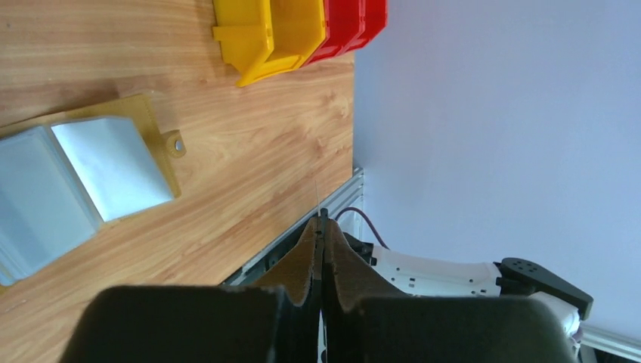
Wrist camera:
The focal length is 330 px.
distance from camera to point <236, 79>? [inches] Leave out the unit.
15.9
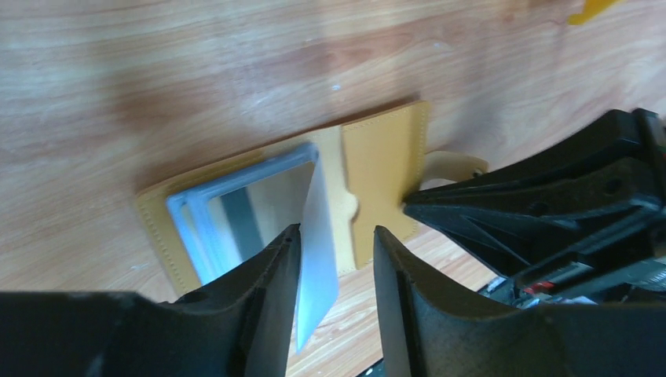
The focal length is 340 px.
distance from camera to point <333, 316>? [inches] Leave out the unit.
9.7
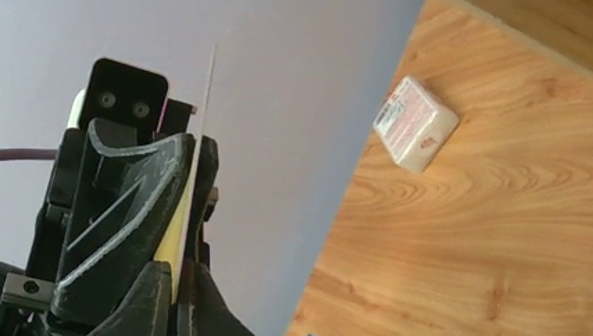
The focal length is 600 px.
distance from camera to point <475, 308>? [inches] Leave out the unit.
18.8
